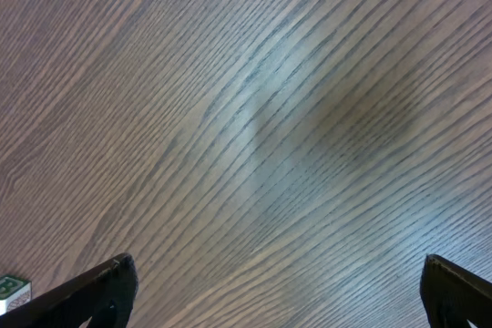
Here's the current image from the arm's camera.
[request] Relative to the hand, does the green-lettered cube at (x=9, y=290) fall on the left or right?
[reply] left
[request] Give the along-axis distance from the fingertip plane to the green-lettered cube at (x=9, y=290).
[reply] 14.5 centimetres
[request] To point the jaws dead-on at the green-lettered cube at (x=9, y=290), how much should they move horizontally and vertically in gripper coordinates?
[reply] left by 27.5 centimetres / down by 17.2 centimetres
